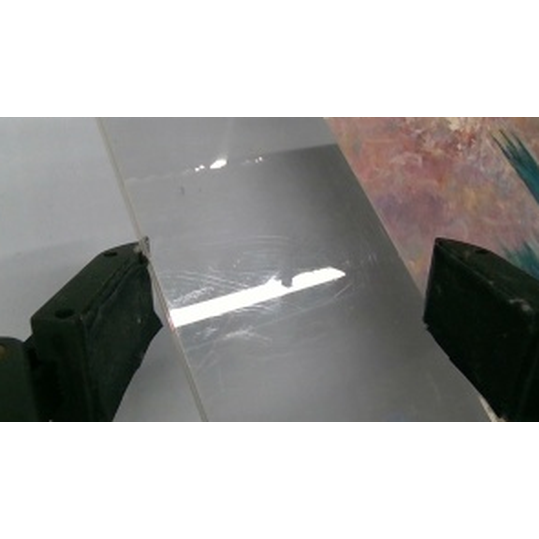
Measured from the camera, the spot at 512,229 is 129 millimeters away.
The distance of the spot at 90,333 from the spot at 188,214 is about 56 millimeters.
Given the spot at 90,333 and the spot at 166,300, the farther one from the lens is the spot at 166,300.
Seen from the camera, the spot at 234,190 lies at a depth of 122 millimeters.
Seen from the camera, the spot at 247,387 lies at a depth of 102 millimeters.
